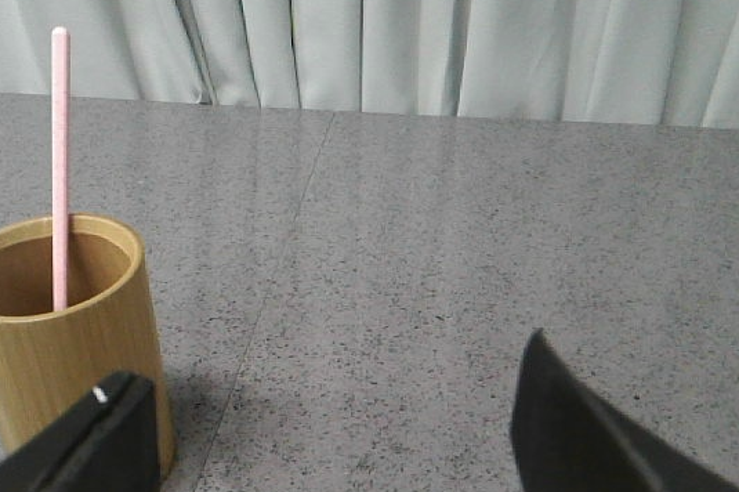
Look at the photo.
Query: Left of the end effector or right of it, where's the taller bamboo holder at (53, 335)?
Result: left
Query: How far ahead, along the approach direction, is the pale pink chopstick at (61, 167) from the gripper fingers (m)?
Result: 0.205
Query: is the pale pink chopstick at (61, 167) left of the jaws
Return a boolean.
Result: True
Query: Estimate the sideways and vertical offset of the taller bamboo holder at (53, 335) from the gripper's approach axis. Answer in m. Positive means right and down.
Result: [-0.110, 0.065]
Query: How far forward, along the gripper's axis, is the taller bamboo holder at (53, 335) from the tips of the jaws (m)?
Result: 0.143
